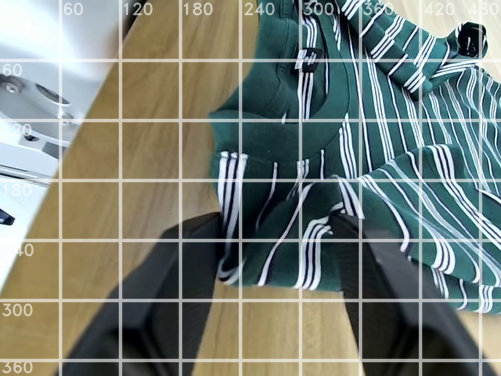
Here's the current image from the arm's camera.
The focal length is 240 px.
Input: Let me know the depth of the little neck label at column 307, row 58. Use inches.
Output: 6.6
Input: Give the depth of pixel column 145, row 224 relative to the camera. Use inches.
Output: 3.9
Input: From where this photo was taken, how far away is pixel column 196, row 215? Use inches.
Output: 4.2
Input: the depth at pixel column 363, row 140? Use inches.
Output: 6.5
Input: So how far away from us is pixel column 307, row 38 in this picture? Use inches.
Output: 7.0
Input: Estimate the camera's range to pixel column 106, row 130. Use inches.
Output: 4.2
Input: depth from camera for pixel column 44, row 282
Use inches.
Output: 3.0
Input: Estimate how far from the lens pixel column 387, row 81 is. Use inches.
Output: 8.1
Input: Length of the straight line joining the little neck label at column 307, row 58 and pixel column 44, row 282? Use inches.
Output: 7.4
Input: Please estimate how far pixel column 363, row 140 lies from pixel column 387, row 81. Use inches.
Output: 3.3
